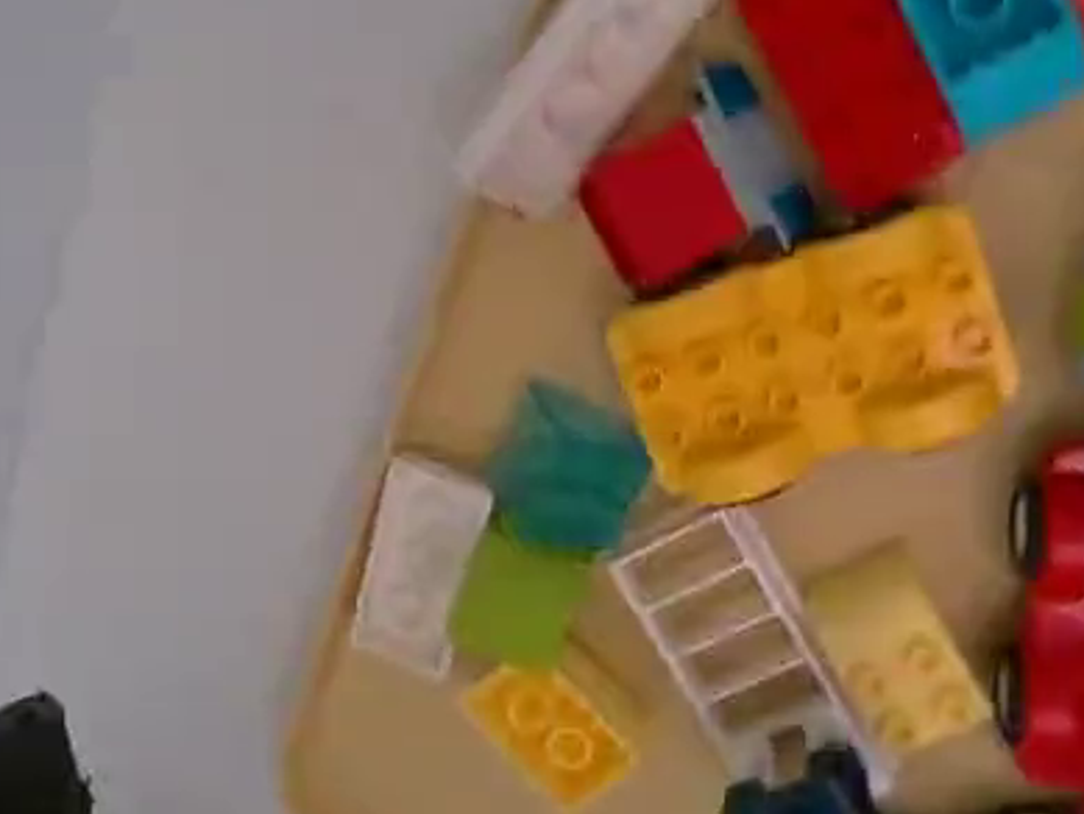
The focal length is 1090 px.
If the robot finishes with the white block at pixel (614, 23) and moves on to the yellow wheeled block at pixel (817, 355), is its sideways motion in the image to the left or right? Format: JSON Answer: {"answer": "right"}
Suppose the image is rotated 180 degrees. Which of the yellow wheeled block at pixel (817, 355) or the white block at pixel (614, 23) would end up nearer the top edge? Format: JSON Answer: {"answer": "the yellow wheeled block"}
If the camera photo were rotated 360 degrees, which side of the yellow wheeled block at pixel (817, 355) would the white block at pixel (614, 23) appear on: right or left? Format: JSON Answer: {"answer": "left"}
